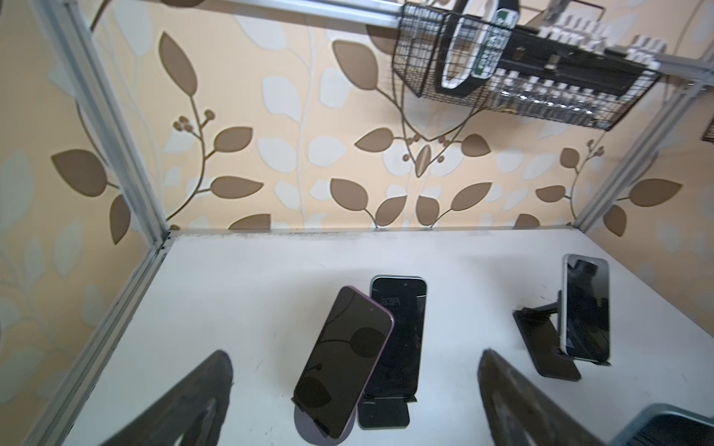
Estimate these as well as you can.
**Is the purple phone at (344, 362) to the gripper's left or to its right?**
Left

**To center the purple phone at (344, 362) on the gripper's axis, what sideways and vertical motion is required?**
13 millimeters left, 168 millimeters down

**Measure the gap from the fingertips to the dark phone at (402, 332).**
233 millimeters

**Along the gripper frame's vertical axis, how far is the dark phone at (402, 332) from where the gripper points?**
165 millimeters down

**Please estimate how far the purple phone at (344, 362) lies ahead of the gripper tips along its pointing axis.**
118 millimeters

